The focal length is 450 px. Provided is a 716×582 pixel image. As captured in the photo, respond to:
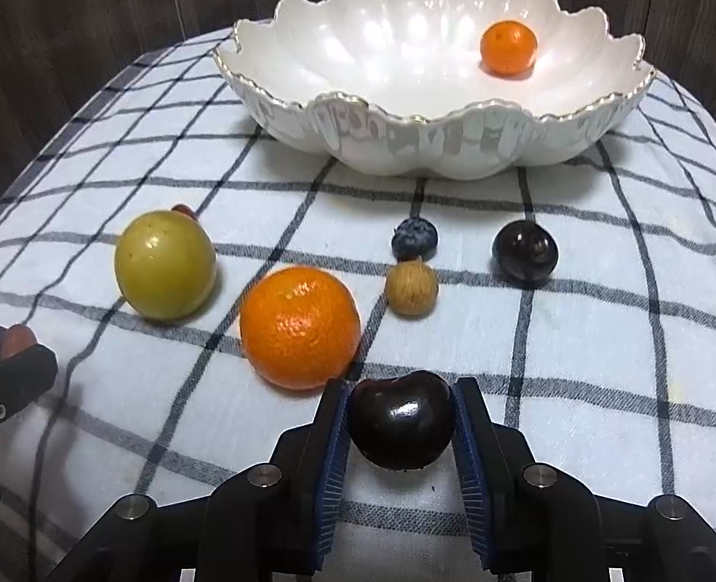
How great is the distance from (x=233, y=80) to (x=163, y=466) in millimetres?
180

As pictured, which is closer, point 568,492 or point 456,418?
point 568,492

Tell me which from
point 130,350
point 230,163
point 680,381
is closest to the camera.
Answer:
point 680,381

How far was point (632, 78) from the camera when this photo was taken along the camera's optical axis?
8.20 inches

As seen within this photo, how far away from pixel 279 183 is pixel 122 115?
0.207 metres

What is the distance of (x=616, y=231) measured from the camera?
0.665 feet

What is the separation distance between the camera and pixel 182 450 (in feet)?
0.502

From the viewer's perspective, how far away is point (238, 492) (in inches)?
2.89

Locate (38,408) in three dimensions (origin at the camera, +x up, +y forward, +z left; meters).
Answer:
(-0.056, 0.166, 0.151)

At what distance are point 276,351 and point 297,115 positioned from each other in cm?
11.1

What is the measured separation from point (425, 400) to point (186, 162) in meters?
0.245

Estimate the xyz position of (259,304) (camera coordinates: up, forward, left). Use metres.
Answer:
(-0.005, 0.156, 0.035)

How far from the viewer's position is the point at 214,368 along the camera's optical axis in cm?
17.6

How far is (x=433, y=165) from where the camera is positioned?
0.204m

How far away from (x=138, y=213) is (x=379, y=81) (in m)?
0.204

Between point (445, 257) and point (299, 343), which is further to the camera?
point (445, 257)

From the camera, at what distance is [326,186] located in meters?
0.249

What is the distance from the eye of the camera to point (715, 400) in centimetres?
13.5

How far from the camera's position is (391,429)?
0.350 feet

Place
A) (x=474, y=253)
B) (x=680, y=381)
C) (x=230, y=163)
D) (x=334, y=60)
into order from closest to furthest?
(x=680, y=381), (x=474, y=253), (x=230, y=163), (x=334, y=60)

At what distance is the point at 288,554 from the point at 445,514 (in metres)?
0.082

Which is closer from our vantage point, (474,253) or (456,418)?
(456,418)

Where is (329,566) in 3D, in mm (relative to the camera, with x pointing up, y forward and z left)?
(-87, 123, 11)
